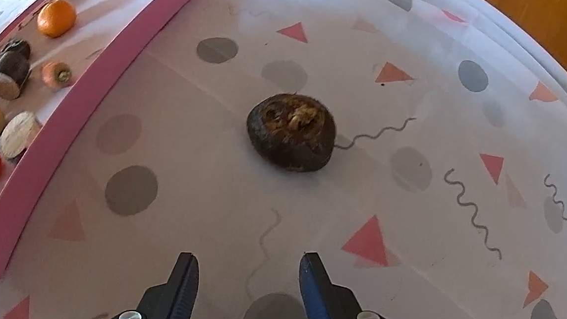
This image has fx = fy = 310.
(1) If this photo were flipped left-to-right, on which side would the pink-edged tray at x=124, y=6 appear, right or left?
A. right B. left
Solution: A
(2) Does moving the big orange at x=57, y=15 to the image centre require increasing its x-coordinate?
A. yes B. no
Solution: A
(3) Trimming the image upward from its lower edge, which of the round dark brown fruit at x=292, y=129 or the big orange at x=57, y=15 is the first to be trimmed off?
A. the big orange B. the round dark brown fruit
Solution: B
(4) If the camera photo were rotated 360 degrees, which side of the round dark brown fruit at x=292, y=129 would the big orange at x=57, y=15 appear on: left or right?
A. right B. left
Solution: B
